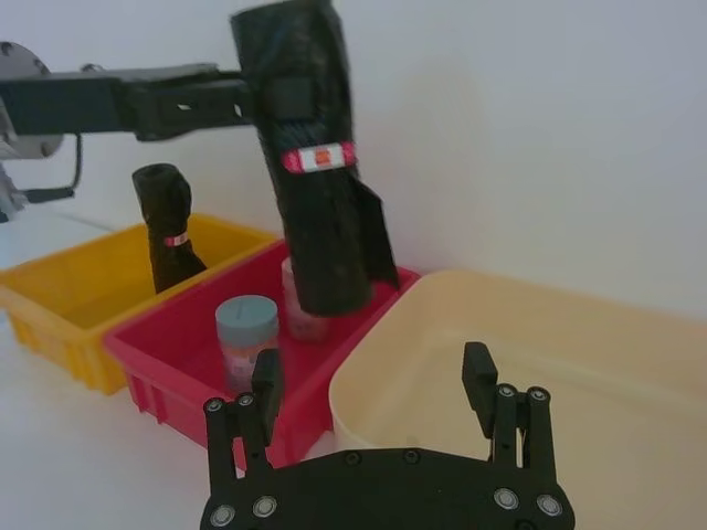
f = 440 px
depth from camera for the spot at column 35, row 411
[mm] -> 364 mm.
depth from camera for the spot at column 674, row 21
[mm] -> 294 mm.
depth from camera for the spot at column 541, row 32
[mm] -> 335 mm.
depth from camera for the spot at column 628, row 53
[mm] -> 314 mm.
